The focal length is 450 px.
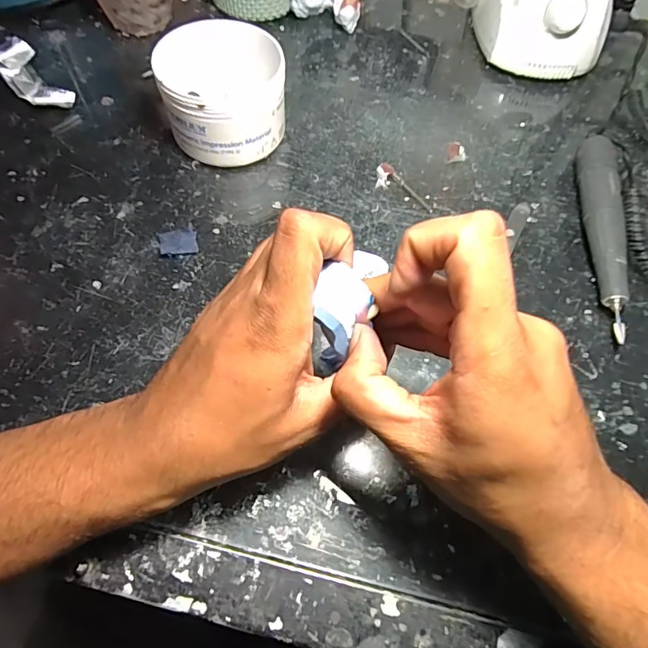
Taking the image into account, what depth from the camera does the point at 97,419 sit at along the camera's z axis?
0.207 m

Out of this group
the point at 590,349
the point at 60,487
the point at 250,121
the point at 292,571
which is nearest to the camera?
the point at 60,487

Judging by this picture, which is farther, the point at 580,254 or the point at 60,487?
the point at 580,254

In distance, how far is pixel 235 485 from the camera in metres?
0.243

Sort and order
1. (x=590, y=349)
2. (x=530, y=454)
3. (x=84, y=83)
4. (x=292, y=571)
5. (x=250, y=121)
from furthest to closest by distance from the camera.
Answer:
(x=84, y=83) > (x=250, y=121) > (x=590, y=349) > (x=292, y=571) > (x=530, y=454)

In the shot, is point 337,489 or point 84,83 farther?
point 84,83

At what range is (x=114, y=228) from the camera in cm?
32.3

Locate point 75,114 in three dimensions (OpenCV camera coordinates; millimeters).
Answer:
(-204, -172, 377)

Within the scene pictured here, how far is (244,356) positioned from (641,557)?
0.169 meters

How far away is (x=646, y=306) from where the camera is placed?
31.3 cm

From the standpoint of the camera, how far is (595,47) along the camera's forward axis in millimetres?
400

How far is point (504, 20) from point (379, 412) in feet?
1.327

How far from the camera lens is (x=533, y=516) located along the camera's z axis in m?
0.161

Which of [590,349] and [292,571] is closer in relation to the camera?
[292,571]

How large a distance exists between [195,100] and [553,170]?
0.286 metres

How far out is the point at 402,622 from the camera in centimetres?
22.0

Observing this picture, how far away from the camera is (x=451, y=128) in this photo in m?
0.392

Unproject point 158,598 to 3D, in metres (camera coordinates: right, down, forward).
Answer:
(-0.081, 0.135, 0.220)

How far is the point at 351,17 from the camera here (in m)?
0.429

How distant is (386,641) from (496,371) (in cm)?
15.8

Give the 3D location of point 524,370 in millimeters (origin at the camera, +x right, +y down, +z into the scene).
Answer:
(66, 15, 147)

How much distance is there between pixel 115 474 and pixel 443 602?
171 millimetres

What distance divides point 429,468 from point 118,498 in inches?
5.12
